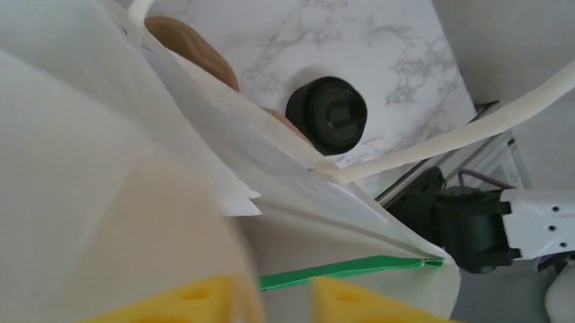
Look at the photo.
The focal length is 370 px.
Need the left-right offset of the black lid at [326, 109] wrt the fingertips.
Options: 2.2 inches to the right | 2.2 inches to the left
2.2 inches to the right
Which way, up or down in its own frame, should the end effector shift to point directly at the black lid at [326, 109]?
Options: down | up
down
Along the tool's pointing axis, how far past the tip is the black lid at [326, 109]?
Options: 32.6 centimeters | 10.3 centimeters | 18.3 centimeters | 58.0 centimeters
32.6 centimeters
